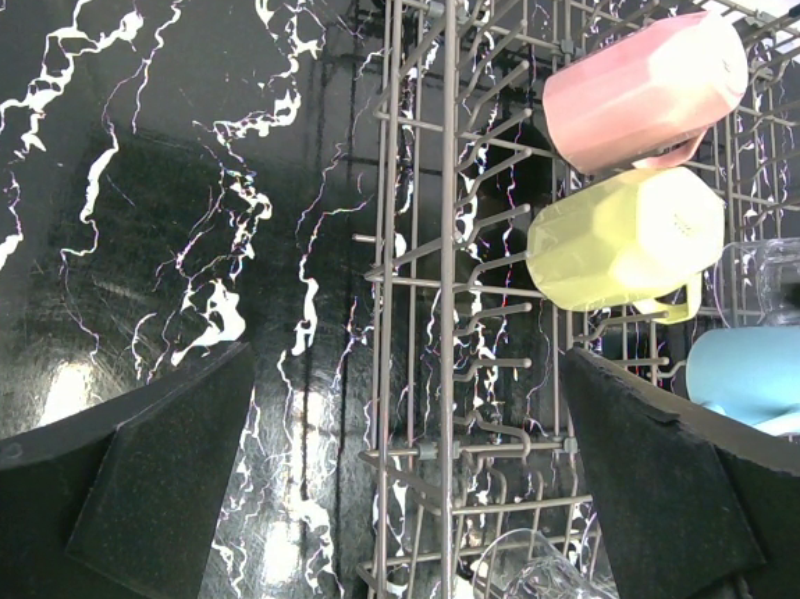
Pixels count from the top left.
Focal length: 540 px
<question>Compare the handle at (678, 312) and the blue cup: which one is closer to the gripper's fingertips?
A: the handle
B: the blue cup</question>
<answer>A</answer>
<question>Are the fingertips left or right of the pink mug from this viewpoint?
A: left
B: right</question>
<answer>A</answer>
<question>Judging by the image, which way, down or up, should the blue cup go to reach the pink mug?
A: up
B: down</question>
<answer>A</answer>
